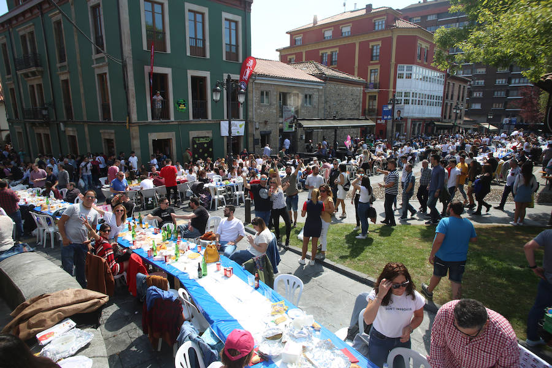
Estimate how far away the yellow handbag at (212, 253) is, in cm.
507.8
